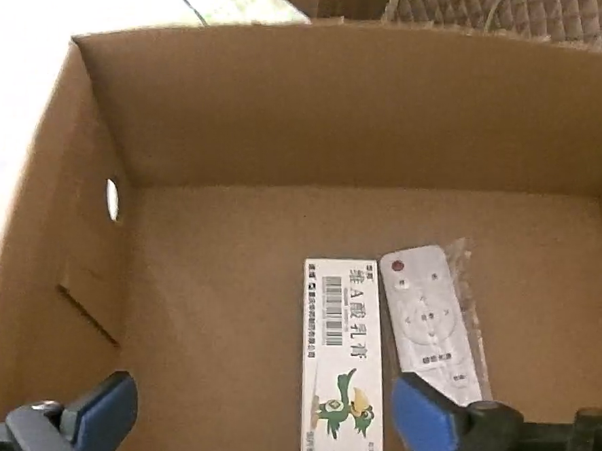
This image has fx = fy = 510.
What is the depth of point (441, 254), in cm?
28.0
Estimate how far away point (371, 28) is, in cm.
20.2
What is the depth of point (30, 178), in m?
0.176
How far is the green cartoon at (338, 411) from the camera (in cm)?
23.9
